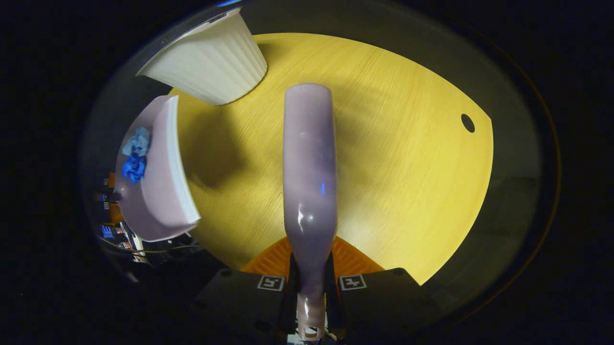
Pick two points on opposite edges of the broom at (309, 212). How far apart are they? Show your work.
Real size ≈ 3.2 cm
Opposite edges: (284, 213), (337, 211)
Size in the image = sqrt((337 - 284)^2 + (213 - 211)^2) = 53 px
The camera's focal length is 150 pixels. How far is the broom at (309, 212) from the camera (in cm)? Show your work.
Depth = focal length * real size / size in the image = 150 * 3.2 / 53 = 9.1 cm
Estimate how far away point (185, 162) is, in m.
0.163
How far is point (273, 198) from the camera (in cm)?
15.0
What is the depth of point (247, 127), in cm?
15.1
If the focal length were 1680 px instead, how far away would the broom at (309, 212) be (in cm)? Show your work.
Depth = focal length * real size / size in the image = 1680 * 3.2 / 53 = 101.4 cm
